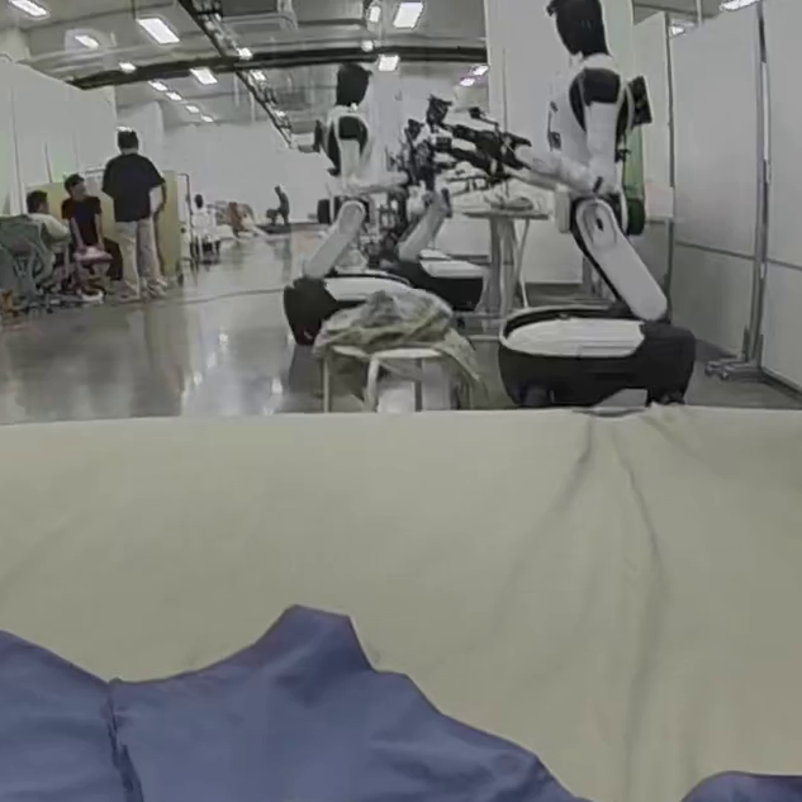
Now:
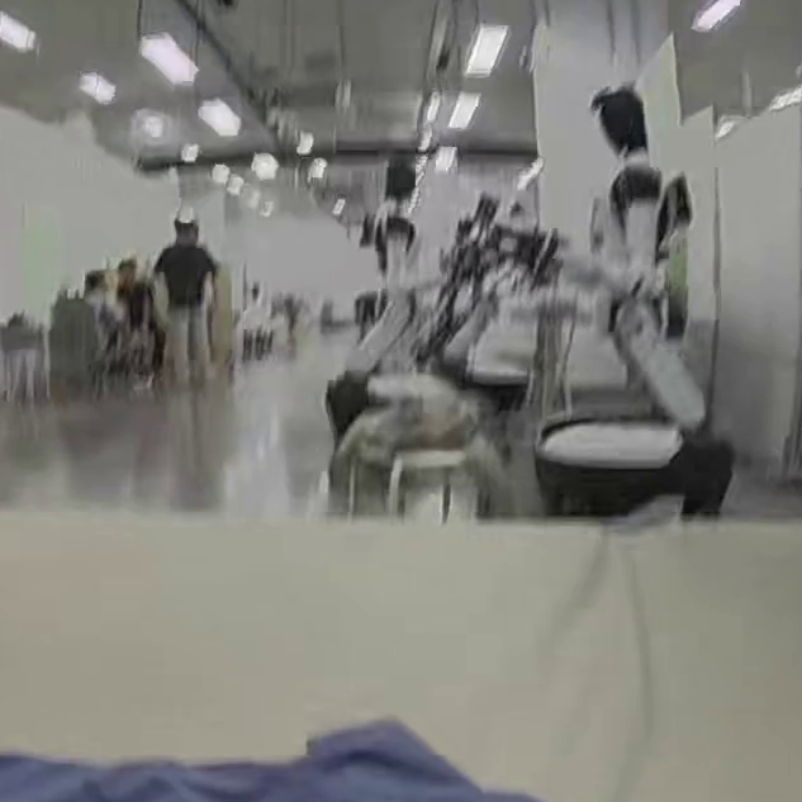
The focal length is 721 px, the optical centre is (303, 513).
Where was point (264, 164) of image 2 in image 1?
[203, 73]
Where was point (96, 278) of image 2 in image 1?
[38, 197]
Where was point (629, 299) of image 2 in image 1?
[588, 197]
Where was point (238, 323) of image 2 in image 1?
[185, 233]
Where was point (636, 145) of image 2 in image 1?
[594, 48]
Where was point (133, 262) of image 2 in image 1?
[78, 178]
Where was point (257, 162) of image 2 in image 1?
[196, 72]
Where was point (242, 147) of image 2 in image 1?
[180, 58]
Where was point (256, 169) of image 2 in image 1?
[195, 79]
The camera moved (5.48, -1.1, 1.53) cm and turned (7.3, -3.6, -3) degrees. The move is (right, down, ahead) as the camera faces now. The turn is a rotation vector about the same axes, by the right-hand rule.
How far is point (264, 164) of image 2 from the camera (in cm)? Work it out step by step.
Same point in image 1: (203, 73)
Lens distortion: too large to triangulate
Depth ≈ 762.2 cm
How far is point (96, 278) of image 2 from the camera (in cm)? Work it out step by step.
Same point in image 1: (38, 197)
Lens distortion: too large to triangulate
Depth ≈ 739.4 cm
